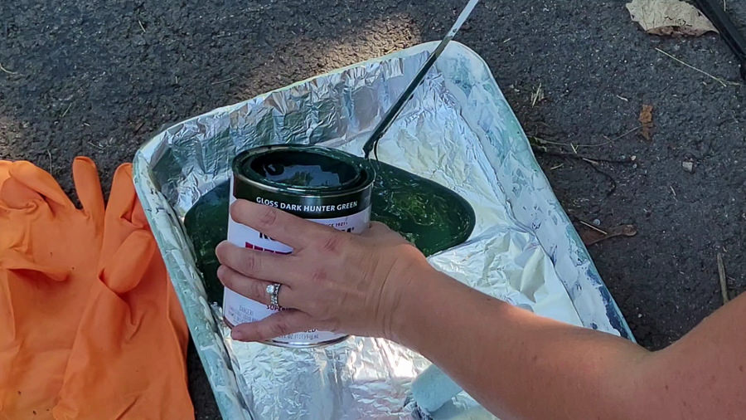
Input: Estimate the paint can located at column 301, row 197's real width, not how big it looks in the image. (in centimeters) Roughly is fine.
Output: 9 centimeters.
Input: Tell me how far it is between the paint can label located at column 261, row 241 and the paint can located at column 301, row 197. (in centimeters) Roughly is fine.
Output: 5 centimeters.
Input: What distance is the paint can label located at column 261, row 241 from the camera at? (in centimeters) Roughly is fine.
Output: 70 centimeters.
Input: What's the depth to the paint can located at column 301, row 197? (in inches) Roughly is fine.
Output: 26 inches.
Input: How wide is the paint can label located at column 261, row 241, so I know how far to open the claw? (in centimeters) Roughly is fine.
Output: 10 centimeters.
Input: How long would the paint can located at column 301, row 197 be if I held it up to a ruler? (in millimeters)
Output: 137 millimeters.
